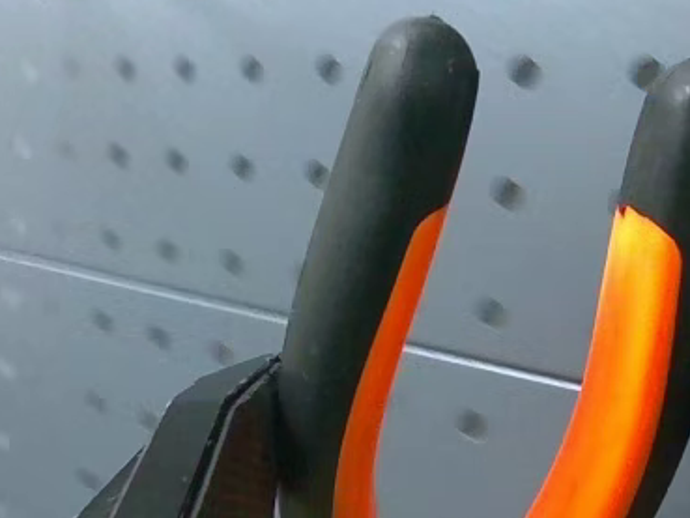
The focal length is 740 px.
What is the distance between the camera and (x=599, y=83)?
0.460 ft

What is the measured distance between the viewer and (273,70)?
0.185 meters

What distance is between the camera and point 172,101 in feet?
0.672

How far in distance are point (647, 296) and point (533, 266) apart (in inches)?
2.67

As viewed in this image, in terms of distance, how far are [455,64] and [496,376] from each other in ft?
0.289

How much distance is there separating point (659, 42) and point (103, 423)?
0.583 feet

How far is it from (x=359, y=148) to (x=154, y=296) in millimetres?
143

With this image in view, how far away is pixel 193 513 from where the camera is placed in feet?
0.219

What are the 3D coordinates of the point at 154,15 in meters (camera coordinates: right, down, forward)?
(-0.050, -0.064, 0.206)

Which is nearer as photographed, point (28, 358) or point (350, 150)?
point (350, 150)

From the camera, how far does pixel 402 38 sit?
0.079 meters

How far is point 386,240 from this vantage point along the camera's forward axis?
77 millimetres

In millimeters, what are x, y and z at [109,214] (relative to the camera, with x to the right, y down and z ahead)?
(-67, -12, 220)

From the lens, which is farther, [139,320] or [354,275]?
[139,320]

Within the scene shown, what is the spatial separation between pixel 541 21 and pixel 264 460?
106 millimetres

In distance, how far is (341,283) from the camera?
78 mm

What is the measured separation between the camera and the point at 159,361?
0.680ft

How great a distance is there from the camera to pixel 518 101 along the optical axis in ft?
0.491

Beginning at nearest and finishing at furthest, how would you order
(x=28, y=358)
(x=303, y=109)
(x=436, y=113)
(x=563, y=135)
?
1. (x=436, y=113)
2. (x=563, y=135)
3. (x=303, y=109)
4. (x=28, y=358)

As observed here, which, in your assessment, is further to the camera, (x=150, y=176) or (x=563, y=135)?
(x=150, y=176)

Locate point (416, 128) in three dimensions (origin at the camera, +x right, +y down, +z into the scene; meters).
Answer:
(0.007, -0.013, 0.076)

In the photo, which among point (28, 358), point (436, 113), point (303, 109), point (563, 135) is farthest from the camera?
point (28, 358)

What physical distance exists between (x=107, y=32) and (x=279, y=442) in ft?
0.545
